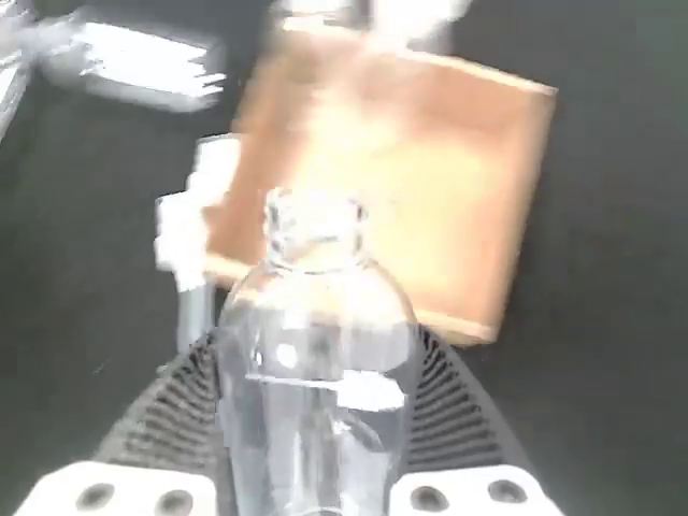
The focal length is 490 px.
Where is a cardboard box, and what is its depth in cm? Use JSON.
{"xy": [431, 137], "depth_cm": 30.9}
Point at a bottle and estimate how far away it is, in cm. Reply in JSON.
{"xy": [318, 364], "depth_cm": 9.9}
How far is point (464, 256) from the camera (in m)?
0.29
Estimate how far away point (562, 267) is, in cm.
30.1
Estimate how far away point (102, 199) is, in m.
0.29
